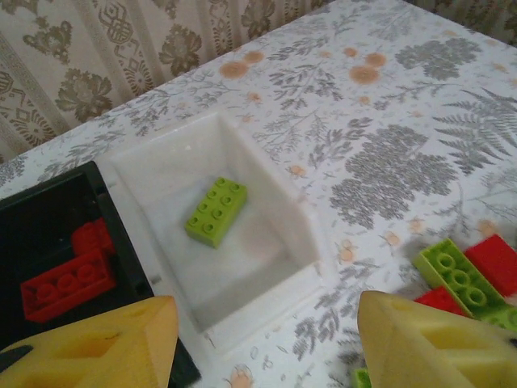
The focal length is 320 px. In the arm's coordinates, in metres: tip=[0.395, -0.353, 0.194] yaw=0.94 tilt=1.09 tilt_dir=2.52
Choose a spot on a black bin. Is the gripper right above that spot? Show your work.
Black bin: at (40, 218)
Going straight down, the gripper lands at: (272, 379)
Gap right in the image ≈ -0.185 m
Gap up in the image ≈ 0.110 m
Image right, in the arm's axes = (cos(yaw), sin(yaw)) = (cos(0.94), sin(0.94)) = (0.590, 0.808)
Image up, in the arm's axes = (-sin(yaw), cos(yaw)) = (-0.808, 0.590)
Move = gap right · image right + gap up · image up = -0.185 · (0.590, 0.808) + 0.110 · (-0.808, 0.590) = (-0.198, -0.085) m
Goal = tip + move = (0.395, -0.353) + (-0.198, -0.085) = (0.197, -0.438) m
Distance to move = √((-0.198)² + (-0.085)²) = 0.215 m
Lined up (within 0.02 m)? 0.215 ≥ 0.02, so no
